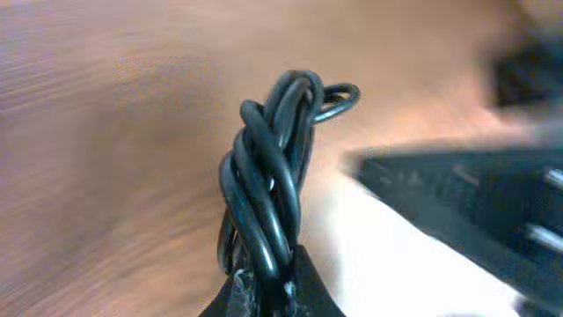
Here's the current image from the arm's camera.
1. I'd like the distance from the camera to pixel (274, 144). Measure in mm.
94
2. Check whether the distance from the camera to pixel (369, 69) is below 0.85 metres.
yes
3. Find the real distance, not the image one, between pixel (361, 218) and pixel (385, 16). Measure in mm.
335
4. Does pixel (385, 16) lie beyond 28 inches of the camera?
no
